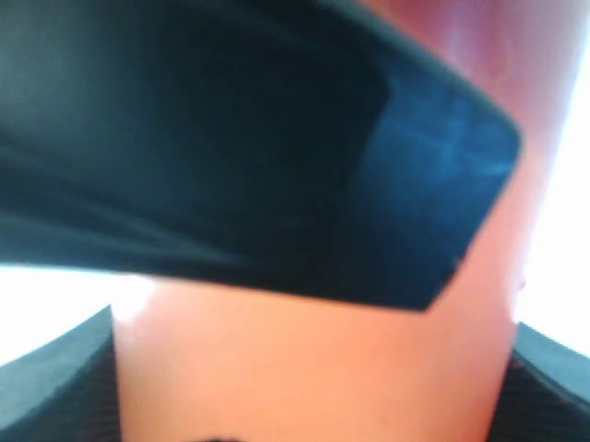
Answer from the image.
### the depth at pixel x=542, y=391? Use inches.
2.9 in.

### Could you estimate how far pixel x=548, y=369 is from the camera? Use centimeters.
7.6 cm.

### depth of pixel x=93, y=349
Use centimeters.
7.9 cm.

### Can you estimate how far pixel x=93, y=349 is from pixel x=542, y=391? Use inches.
2.9 in.

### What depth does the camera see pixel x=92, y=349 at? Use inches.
3.1 in.

